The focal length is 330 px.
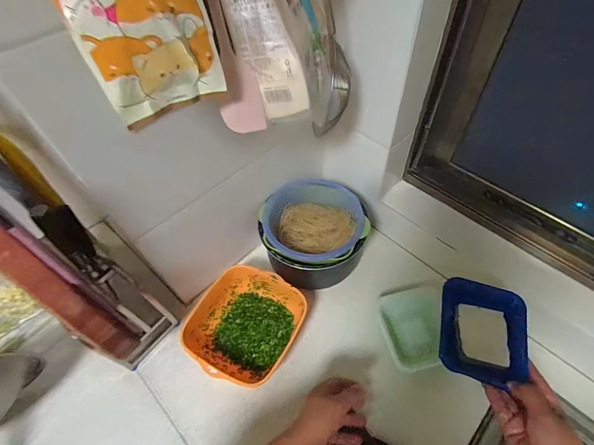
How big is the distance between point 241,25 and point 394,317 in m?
0.604

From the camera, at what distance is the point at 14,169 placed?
0.624 metres

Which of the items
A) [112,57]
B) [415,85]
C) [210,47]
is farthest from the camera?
[415,85]

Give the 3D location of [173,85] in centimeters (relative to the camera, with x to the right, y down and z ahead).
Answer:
(-11.7, -13.1, 31.9)

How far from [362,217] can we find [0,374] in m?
0.672

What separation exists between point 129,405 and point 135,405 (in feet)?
0.039

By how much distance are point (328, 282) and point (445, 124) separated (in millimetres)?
436

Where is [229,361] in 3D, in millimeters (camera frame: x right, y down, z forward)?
(-132, 277, 665)

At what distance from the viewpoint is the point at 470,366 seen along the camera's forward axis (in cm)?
45.9

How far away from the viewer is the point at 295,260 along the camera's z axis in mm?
649

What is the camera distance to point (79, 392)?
65.5 cm

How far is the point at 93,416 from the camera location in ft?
2.096

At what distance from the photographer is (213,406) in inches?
24.83

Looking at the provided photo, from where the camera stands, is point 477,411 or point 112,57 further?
point 477,411

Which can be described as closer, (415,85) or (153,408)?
(415,85)

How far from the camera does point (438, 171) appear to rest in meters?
0.777

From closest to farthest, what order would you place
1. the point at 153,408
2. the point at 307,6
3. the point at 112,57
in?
the point at 112,57 → the point at 307,6 → the point at 153,408

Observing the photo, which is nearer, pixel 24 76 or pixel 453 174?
pixel 24 76

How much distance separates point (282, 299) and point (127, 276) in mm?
301

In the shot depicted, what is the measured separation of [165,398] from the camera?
64.7 centimetres

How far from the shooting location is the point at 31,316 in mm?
751

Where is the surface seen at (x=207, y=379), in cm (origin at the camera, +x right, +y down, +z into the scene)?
(-17.1, 30.6, 65.1)

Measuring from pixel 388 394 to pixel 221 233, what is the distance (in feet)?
1.534
